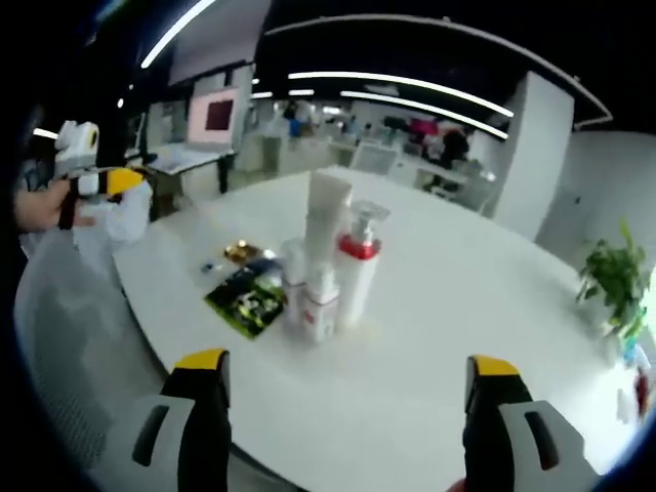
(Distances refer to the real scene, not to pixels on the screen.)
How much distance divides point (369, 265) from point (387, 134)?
14.847 ft

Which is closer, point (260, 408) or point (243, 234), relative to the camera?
point (260, 408)

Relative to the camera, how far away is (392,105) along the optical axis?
3.585 m

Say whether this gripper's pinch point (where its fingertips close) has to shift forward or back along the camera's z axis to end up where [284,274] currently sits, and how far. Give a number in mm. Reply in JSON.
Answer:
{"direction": "forward", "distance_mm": 99}

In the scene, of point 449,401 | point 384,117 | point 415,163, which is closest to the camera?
point 449,401

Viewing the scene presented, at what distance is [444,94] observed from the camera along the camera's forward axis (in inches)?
121.58

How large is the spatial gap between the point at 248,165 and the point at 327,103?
7.358ft

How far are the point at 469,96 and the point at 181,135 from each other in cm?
546.8

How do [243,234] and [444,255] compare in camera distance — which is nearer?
[243,234]

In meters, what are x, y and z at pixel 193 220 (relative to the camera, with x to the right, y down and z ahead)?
(-0.382, -0.092, 0.465)

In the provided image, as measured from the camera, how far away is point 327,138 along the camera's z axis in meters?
2.566

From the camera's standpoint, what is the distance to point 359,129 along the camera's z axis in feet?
12.520

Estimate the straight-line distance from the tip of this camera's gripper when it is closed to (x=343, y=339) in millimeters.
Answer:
152

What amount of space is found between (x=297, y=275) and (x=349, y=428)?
0.173 meters

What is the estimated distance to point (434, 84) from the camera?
2.988m

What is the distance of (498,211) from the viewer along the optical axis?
216.1 cm

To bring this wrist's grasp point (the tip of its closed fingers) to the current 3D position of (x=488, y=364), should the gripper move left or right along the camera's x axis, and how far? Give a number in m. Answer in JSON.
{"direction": "right", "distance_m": 0.059}

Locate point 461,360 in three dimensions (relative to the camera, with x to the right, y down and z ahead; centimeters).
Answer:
(17.6, 15.2, 25.6)

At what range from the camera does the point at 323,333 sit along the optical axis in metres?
0.245

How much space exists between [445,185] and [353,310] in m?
2.433

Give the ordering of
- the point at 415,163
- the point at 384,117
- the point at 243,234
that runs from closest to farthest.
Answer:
the point at 243,234 → the point at 415,163 → the point at 384,117

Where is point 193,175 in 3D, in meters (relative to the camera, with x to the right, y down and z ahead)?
(-1.197, -0.653, 1.378)

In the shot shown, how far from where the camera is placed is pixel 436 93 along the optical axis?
313.9 cm

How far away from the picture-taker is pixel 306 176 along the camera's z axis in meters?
0.901

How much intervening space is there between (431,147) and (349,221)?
14.568ft

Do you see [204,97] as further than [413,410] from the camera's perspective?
Yes

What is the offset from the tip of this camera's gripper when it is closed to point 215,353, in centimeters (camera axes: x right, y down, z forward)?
(-7.4, -0.7, -4.0)
